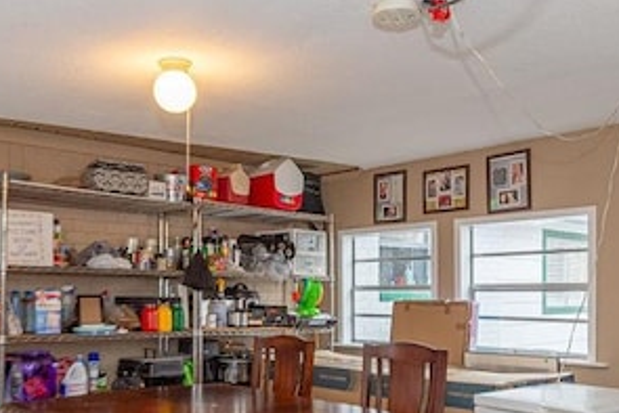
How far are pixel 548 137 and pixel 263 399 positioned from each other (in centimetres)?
244

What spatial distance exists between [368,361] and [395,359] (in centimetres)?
21

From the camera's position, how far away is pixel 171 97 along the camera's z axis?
2833 millimetres

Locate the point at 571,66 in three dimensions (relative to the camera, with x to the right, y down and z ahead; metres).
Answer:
(1.10, -0.58, 2.93)

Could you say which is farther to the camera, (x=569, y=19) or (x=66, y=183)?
(x=66, y=183)

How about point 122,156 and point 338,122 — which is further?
point 122,156

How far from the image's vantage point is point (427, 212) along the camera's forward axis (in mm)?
4856

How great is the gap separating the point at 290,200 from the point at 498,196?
141 centimetres

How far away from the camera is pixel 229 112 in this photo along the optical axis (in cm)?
373

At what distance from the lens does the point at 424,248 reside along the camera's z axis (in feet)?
16.3

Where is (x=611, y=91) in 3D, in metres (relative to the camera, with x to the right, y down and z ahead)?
(1.43, -0.54, 3.29)

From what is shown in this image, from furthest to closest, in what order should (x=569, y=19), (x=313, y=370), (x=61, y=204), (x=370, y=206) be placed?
(x=370, y=206), (x=61, y=204), (x=313, y=370), (x=569, y=19)

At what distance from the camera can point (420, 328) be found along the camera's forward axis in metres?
4.05

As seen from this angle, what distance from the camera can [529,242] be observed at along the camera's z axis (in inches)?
171

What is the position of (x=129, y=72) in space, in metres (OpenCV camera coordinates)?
(-0.79, -0.58, 3.06)

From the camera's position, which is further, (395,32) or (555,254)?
(555,254)

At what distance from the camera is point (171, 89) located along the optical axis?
2816 millimetres

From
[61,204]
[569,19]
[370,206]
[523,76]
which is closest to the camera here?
[569,19]

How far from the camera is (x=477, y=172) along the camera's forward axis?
4588mm

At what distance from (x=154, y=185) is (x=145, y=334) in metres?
0.93

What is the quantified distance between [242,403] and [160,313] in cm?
161

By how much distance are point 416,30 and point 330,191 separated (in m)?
3.09

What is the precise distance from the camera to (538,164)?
4.24 metres
